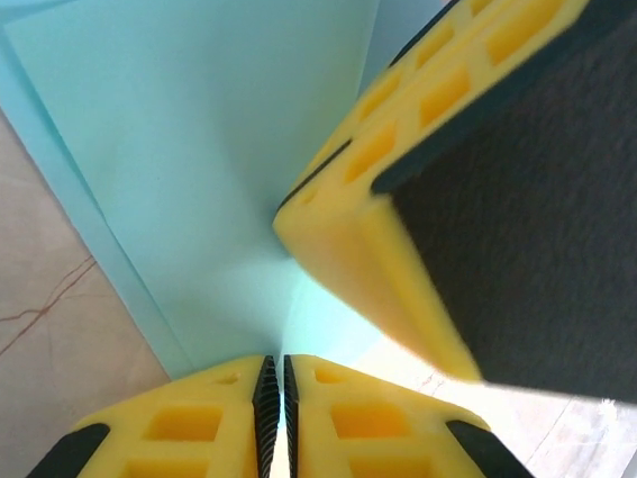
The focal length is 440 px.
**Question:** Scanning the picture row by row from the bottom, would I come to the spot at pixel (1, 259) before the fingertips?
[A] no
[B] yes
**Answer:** A

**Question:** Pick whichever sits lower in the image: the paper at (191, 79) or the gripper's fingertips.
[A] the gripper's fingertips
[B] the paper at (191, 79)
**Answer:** A

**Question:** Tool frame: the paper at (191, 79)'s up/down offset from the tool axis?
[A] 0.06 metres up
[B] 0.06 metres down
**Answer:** A

